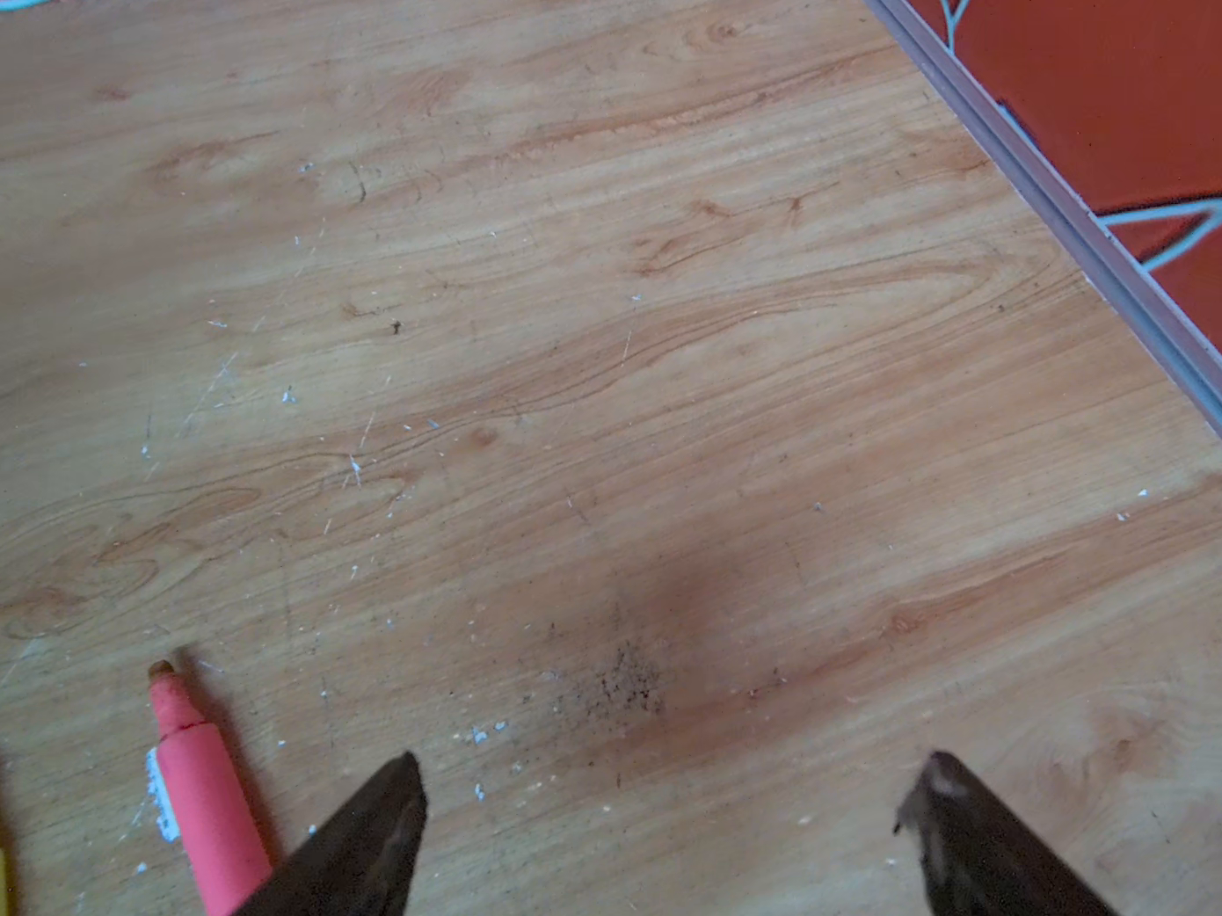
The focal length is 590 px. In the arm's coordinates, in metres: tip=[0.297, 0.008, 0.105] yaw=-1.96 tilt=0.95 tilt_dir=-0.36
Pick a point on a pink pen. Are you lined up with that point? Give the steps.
Pink pen: at (207, 814)
Going straight down, the gripper lands at: (674, 780)
Error right in the picture ≈ -0.128 m
Error up in the picture ≈ -0.007 m
Picture right, in the arm's axes = (cos(yaw), sin(yaw)) = (cos(-1.96), sin(-1.96)) = (-0.379, -0.925)
Picture up, in the arm's axes = (-sin(yaw), cos(yaw)) = (0.925, -0.379)
Move = error right × picture right + error up × picture up = -0.128 × (-0.379, -0.925) + (-0.007) × (0.925, -0.379) = (0.042, 0.121) m
New position = tip + move = (0.297, 0.008) + (0.042, 0.121) = (0.339, 0.129) m
Distance to move = √(0.042² + 0.121²) = 0.128 m
Lined up (within 0.02 m)? 0.128 ≥ 0.02, so no
